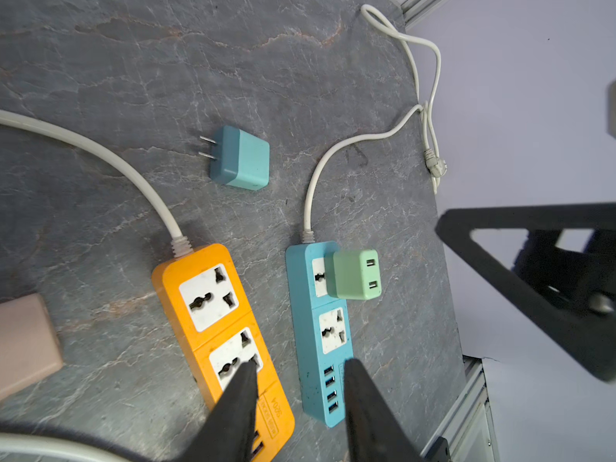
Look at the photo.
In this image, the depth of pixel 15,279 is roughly 14.0 cm.
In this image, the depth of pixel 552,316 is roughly 11.2 cm.
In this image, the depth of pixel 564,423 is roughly 51.1 cm.
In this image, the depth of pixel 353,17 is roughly 40.5 cm.
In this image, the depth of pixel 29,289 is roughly 14.3 cm.
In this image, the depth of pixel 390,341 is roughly 37.0 cm.
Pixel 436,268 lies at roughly 49.3 cm from the camera.
